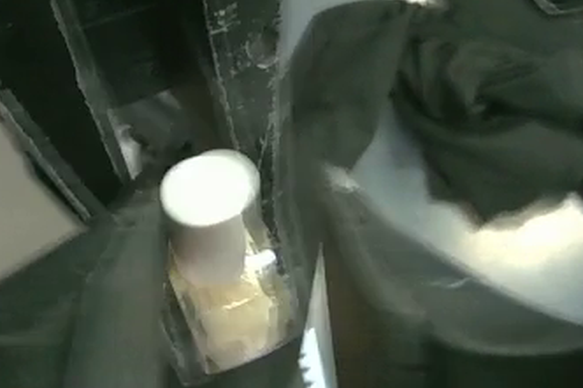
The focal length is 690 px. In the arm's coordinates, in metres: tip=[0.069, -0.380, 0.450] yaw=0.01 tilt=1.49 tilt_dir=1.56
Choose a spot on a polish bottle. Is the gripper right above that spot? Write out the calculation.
Polish bottle: pixel (220, 313)
Spot straight below the gripper: (239, 184)
Error right in the image ≈ -0.002 m
Error up in the image ≈ -0.022 m
Image right, in the arm's axes = (cos(yaw), sin(yaw)) = (cos(0.01), sin(0.01)) = (1.000, 0.010)
Image up, in the arm's axes = (-sin(yaw), cos(yaw)) = (-0.010, 1.000)
Move = error right × image right + error up × image up = -0.002 × (1.000, 0.010) + (-0.022) × (-0.010, 1.000) = (-0.002, -0.022) m
Target = tip + move = (0.069, -0.380) + (-0.002, -0.022) = (0.067, -0.402) m
Distance to move = √((-0.002)² + (-0.022)²) = 0.022 m
Lined up (within 0.02 m)? 0.022 ≥ 0.02, so no
